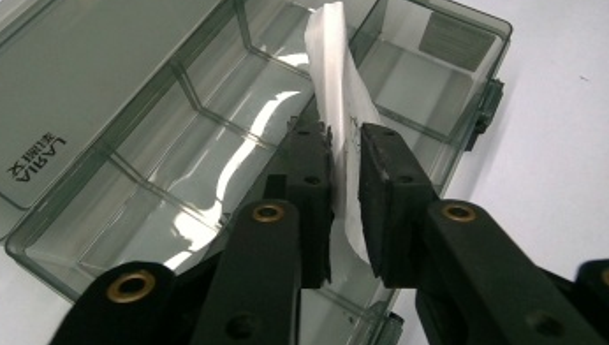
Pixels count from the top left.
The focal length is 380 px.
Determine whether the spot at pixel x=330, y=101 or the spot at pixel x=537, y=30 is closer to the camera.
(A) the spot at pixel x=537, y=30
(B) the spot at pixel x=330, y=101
B
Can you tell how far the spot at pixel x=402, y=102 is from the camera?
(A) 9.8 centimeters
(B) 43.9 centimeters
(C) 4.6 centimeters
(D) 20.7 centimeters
D
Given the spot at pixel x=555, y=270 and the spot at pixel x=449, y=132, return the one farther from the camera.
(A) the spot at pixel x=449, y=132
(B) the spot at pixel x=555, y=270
A
